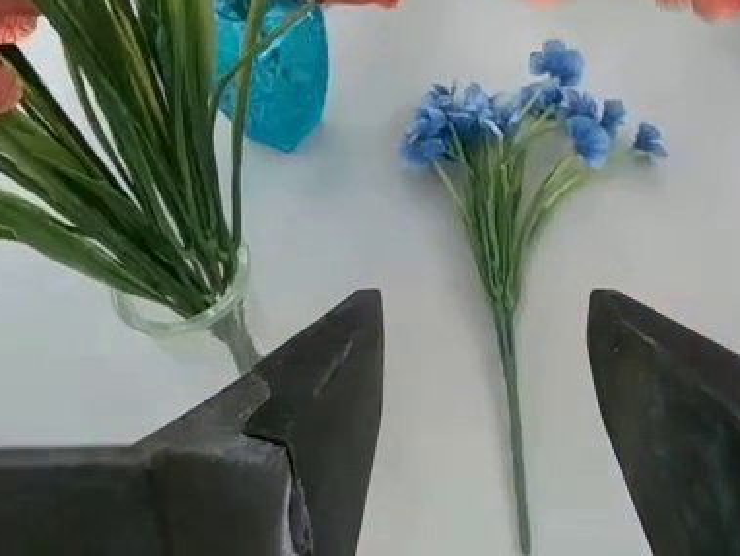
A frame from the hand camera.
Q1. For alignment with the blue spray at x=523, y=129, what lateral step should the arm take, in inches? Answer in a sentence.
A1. The sideways correction needed to align the end effector with the blue spray at x=523, y=129 is 2.1 in to the right.

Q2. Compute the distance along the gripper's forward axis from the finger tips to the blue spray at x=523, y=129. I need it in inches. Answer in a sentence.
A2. The remaining forward travel before the fingers are even with the blue spray at x=523, y=129 is 13.1 in.

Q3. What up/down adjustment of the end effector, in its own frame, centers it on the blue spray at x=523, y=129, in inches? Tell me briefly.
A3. Go 1.5 in down.

